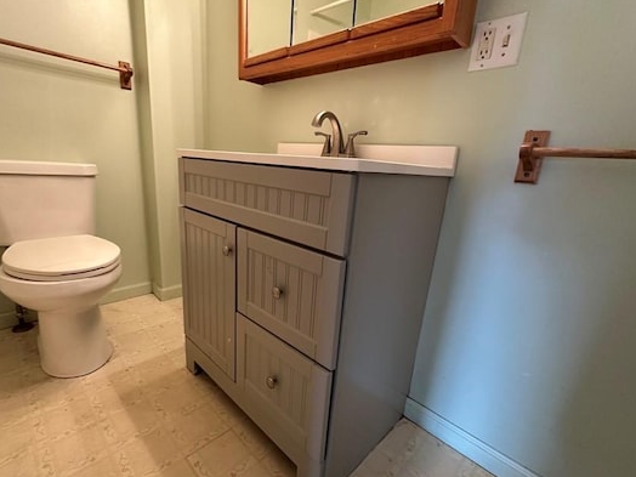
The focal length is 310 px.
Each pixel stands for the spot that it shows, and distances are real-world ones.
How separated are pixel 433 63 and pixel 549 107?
323 millimetres

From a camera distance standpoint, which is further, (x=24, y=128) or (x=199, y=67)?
(x=199, y=67)

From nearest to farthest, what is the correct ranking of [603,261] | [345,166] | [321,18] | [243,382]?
[345,166] < [603,261] < [243,382] < [321,18]

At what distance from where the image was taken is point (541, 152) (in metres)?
0.71

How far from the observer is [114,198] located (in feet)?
5.33

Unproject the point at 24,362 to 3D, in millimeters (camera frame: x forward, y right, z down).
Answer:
(1188, -1172, 496)

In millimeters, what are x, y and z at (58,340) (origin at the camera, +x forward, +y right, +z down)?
(1109, -963, 380)

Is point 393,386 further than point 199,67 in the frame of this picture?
No

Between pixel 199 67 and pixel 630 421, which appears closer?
pixel 630 421

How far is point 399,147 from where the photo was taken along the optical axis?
0.98m

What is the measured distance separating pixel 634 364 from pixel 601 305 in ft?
0.46

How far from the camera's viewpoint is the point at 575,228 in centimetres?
73

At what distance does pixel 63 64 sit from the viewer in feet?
4.47

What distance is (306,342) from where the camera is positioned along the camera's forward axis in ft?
2.32

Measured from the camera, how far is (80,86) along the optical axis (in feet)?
4.68

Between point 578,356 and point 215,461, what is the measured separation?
3.27 feet

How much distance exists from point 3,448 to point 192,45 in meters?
1.79

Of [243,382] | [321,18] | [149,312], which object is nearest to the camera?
[243,382]

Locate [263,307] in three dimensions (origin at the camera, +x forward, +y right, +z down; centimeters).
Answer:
(81, -14, 18)

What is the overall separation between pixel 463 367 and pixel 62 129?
1907 mm

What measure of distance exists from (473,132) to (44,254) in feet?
4.86

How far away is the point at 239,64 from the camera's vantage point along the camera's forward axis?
1.34 meters

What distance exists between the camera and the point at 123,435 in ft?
3.03
